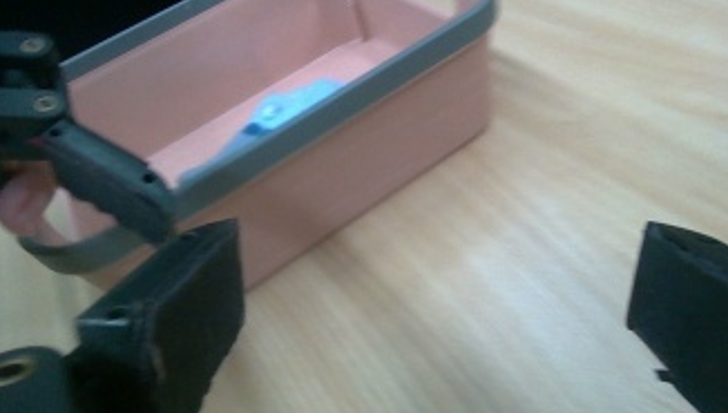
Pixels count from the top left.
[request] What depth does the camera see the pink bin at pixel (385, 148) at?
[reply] The camera is 10.5in from the pink bin at pixel (385, 148).
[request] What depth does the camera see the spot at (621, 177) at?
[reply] Depth: 10.3in.
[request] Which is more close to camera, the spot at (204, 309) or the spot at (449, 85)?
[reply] Pretty sure it's the spot at (204, 309).
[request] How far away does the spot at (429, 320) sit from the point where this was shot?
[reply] I'd estimate 9.3in.
